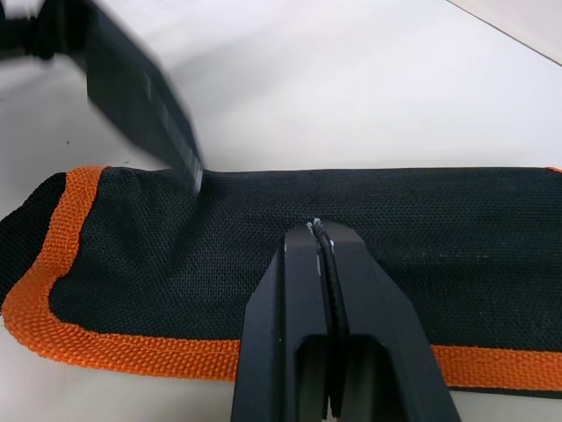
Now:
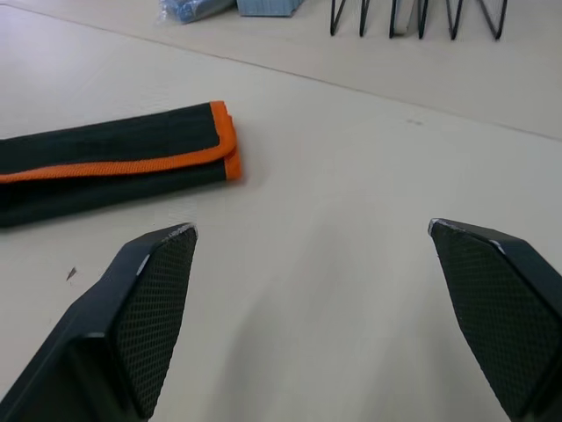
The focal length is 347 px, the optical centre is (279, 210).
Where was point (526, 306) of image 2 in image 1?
on the gripper
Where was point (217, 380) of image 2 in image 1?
out of view
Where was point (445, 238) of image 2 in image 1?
on the gripper
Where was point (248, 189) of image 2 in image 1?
out of view
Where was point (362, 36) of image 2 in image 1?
out of view
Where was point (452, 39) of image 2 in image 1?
out of view
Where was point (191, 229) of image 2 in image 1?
on the gripper
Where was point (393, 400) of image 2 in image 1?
out of view
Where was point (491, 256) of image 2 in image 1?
on the gripper
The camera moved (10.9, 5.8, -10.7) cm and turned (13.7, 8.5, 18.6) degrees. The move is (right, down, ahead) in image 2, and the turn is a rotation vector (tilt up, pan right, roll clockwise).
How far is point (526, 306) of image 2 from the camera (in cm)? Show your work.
In image 1: it moves with the camera, so can't triangulate
Estimated depth ~ 6.2 cm
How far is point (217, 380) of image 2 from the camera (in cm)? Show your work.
In image 1: out of view, so can't triangulate
Estimated depth ~ 13.1 cm
